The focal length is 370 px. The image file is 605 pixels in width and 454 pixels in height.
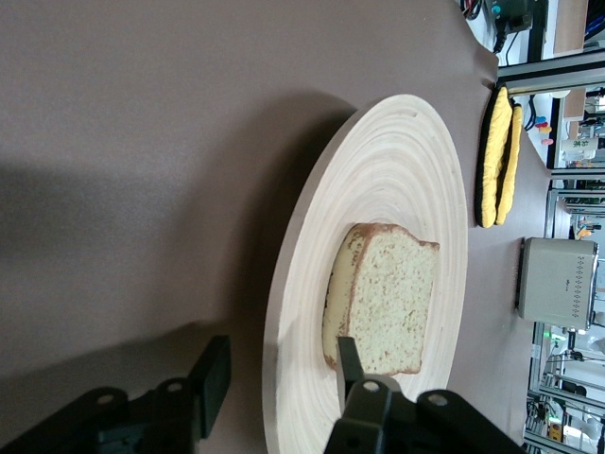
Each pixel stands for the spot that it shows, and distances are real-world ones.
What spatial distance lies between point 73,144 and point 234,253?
0.09 meters

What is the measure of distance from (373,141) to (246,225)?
0.323 feet

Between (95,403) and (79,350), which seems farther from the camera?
(79,350)

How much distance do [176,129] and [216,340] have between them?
0.303 ft

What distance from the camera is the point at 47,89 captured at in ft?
0.40

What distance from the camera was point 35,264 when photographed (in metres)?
0.12

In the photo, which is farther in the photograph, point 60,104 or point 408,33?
point 408,33

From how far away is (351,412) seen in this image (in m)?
0.10

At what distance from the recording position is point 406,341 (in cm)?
30.0

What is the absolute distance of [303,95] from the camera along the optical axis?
0.23 meters

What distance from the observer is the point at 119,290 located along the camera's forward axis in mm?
144

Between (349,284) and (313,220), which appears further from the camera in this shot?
(349,284)

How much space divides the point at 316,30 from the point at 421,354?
0.27 meters

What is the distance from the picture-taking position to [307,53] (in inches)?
8.95

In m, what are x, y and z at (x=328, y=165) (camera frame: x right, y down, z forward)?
(0.011, -0.031, 0.172)

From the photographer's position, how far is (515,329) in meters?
1.12

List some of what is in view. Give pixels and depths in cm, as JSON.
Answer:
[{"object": "plate", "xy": [397, 170], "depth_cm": 28.3}, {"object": "bread", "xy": [387, 298], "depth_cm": 26.4}]

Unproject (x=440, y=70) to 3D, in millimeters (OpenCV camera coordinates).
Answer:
(155, -185, 419)
